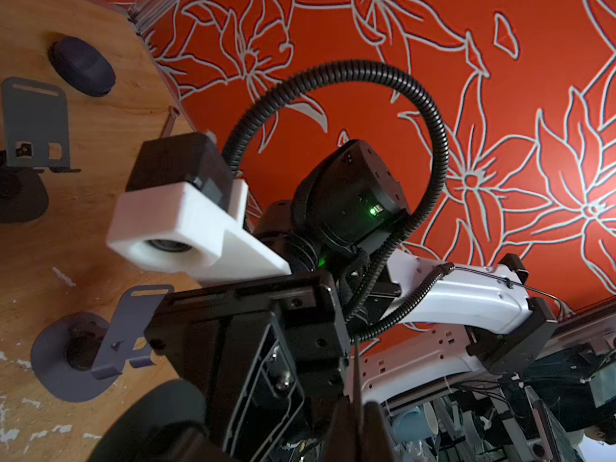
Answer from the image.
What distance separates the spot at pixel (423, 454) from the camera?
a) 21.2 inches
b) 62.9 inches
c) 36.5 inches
c)
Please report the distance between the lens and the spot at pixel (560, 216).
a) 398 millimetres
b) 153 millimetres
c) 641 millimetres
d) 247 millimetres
c)
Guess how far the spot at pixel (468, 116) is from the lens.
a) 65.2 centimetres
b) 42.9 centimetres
a)
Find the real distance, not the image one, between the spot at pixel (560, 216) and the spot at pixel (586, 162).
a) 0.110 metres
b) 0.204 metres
a)
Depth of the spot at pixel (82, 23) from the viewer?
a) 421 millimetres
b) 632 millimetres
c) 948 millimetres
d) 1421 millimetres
b)
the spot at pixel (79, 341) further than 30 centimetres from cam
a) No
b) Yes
b)
